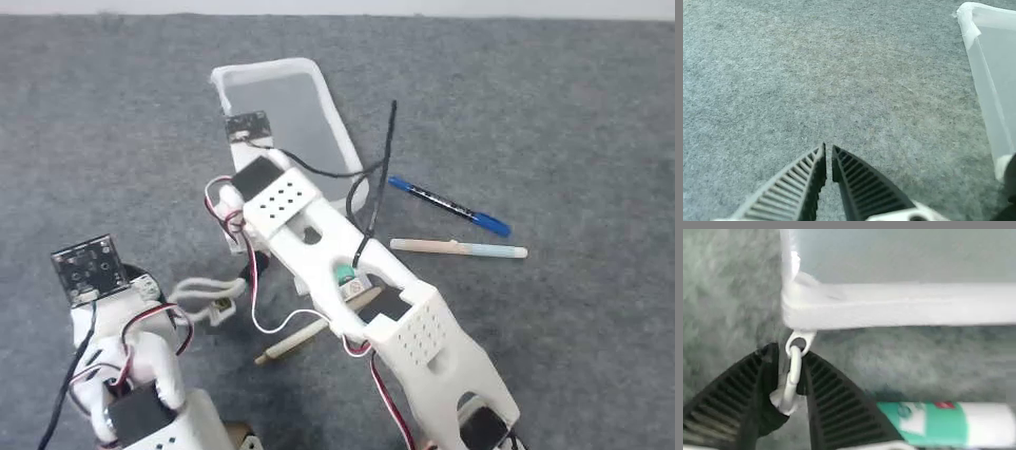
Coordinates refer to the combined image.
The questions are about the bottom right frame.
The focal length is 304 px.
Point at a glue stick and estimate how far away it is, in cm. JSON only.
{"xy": [946, 425], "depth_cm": 14.0}
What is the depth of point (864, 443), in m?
0.082
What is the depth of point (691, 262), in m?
0.141
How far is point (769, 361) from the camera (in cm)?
12.0
